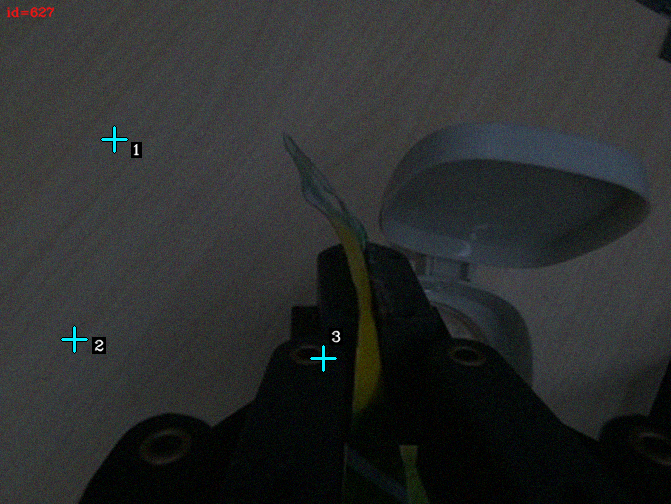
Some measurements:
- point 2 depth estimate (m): 0.259
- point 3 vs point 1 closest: point 3
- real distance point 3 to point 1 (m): 0.279
